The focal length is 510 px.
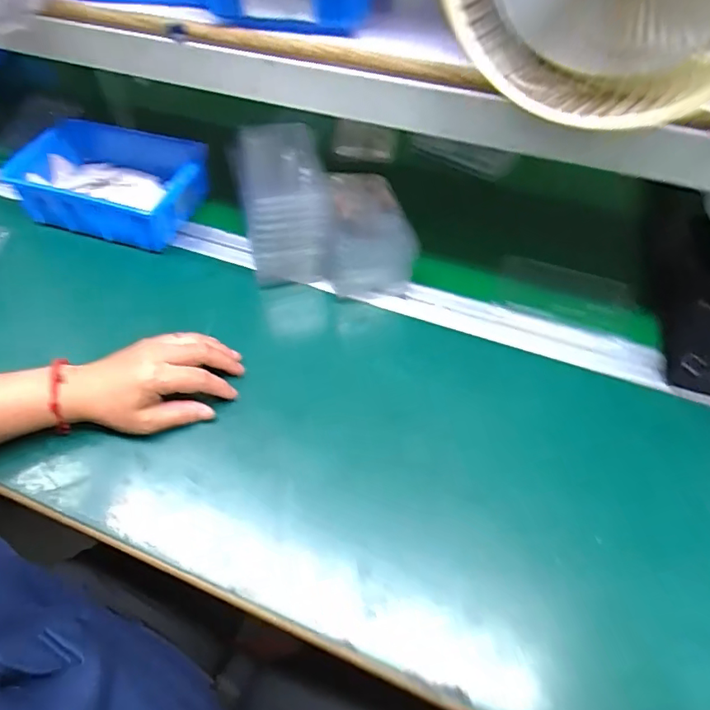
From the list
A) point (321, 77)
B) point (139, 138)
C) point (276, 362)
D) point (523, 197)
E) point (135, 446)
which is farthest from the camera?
point (523, 197)

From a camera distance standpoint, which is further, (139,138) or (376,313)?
(139,138)

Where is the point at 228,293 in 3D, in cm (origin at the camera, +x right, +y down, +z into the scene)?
(-13.6, -6.6, 53.7)

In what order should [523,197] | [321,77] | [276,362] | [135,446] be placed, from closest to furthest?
[321,77] < [135,446] < [276,362] < [523,197]

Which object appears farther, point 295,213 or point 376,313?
point 376,313

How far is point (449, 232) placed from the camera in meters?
0.72

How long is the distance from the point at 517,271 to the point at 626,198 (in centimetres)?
15.6

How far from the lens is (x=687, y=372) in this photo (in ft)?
1.55

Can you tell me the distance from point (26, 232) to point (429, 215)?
20.16 inches

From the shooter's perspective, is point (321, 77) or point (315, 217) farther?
point (315, 217)

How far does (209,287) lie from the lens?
0.54 metres

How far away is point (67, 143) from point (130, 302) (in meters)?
0.25

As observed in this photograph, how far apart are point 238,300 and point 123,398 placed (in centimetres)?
17.2

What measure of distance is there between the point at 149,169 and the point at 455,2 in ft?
1.47

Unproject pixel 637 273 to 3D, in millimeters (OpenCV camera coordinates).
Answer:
(297, -88, 582)

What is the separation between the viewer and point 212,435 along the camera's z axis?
45.8 centimetres

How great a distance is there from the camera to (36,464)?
16.64 inches

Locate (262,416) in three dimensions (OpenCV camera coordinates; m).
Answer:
(-0.086, 0.056, 0.469)

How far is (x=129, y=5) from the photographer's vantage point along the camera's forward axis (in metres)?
0.41

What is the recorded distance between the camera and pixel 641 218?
58.3 cm

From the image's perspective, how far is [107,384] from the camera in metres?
0.41

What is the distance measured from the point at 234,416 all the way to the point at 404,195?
0.39 meters

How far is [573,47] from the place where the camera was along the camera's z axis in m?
0.31
